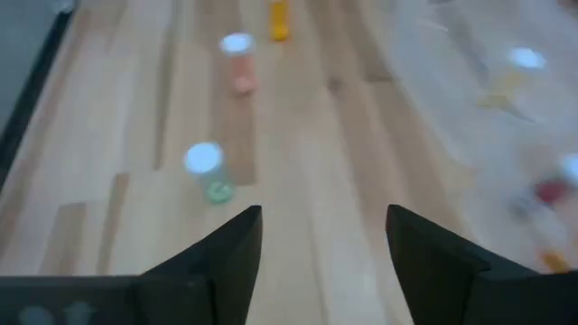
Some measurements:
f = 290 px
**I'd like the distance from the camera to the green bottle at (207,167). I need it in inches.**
8.4 inches

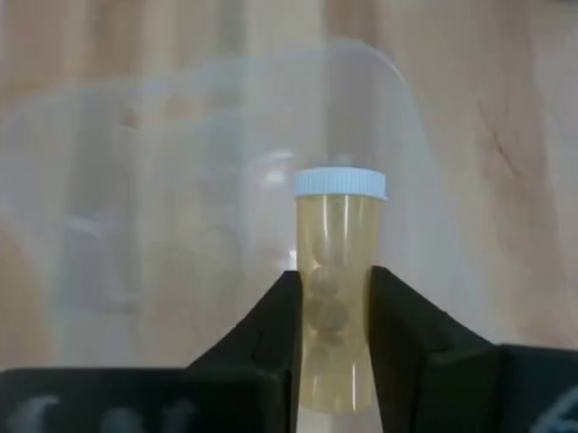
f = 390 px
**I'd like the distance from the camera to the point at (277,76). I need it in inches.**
8.7 inches

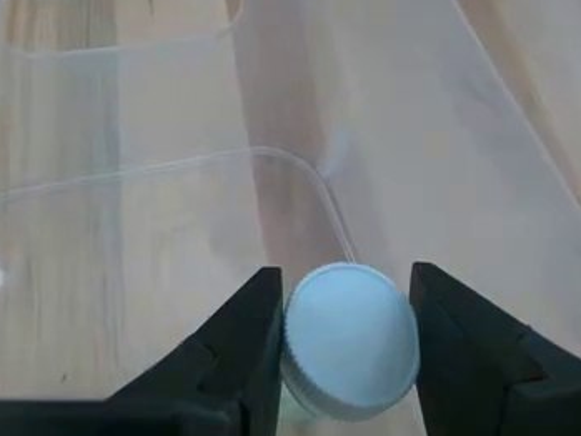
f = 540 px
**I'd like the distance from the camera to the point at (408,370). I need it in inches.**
3.2 inches

